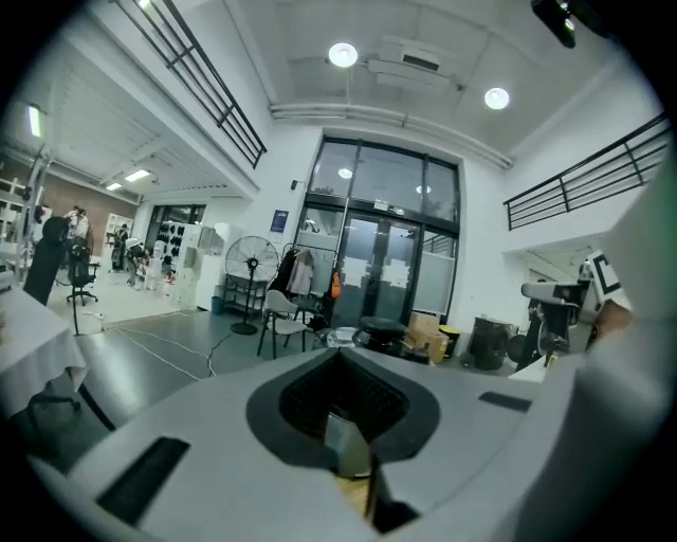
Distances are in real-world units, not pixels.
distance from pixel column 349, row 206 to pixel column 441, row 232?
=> 213.5 centimetres
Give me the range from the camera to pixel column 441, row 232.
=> 316.3 centimetres
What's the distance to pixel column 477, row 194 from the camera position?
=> 281.1 centimetres
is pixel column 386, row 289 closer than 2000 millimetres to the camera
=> no
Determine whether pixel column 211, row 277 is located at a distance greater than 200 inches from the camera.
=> no
